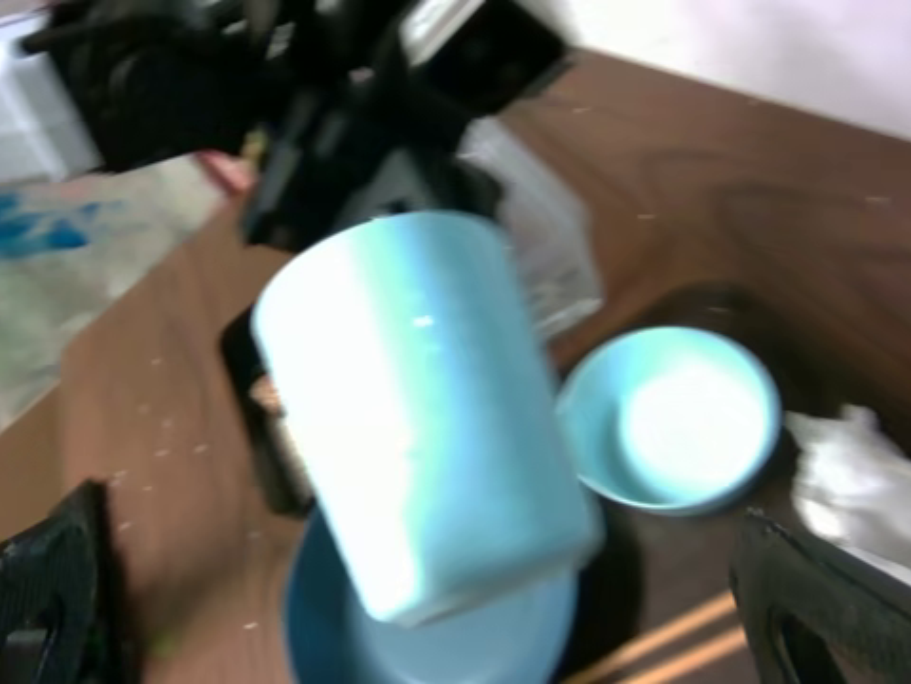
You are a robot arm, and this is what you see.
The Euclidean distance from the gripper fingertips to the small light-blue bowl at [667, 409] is 35.7cm.
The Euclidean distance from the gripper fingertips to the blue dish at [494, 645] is 32.1cm.
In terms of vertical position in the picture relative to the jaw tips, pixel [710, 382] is further up.
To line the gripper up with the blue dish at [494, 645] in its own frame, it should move 4.4cm right and 25.4cm down.
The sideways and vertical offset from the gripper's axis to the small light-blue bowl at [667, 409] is 16.3cm right and 14.2cm down.
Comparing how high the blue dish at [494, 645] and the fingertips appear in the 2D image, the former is lower.
